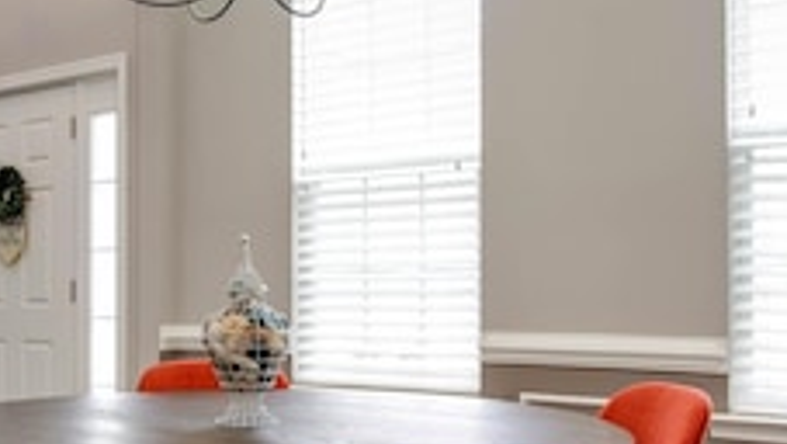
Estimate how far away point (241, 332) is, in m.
2.100
